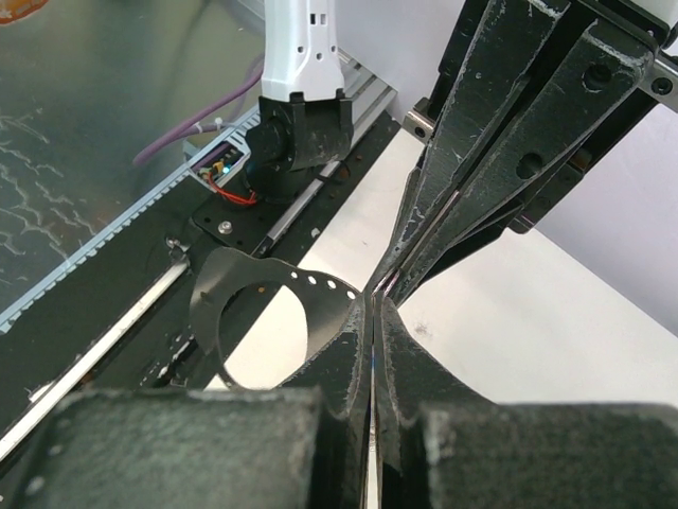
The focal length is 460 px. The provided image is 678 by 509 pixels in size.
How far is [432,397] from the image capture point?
2.85 inches

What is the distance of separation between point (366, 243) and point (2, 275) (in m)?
0.350

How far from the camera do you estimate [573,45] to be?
133 mm

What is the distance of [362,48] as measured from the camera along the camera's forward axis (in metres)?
0.709

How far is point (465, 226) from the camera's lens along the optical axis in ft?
0.517

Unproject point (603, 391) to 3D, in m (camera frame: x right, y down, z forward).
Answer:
(0.358, 0.186, 0.588)

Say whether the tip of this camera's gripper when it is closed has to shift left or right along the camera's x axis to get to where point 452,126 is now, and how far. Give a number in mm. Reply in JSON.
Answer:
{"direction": "right", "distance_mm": 28}

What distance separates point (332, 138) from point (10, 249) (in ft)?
0.956

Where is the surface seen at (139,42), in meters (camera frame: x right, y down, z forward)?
(-0.240, -0.255, 0.570)

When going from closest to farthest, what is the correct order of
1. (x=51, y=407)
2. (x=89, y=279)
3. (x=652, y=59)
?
1. (x=652, y=59)
2. (x=51, y=407)
3. (x=89, y=279)

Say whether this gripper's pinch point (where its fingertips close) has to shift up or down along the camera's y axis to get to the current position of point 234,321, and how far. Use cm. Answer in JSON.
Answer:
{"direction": "down", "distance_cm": 4.9}

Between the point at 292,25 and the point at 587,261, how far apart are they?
0.646 m

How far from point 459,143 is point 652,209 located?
663mm

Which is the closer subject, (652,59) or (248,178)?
(652,59)

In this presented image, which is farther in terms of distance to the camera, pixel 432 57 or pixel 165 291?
pixel 432 57

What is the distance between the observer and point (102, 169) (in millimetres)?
471

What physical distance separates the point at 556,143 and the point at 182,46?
577mm

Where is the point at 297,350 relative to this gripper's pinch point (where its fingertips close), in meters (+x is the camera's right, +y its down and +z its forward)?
(-0.052, 0.079, 0.313)

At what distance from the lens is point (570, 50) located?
13.4cm

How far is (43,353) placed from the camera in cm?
37.7

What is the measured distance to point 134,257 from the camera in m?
0.440

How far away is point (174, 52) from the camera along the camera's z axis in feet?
1.920

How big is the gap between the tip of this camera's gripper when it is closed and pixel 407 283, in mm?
25

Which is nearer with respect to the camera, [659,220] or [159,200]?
[159,200]

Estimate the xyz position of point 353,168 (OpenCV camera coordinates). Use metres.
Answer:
(0.020, -0.116, 0.614)

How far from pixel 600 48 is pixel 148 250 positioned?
418 millimetres

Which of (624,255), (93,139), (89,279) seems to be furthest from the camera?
(624,255)
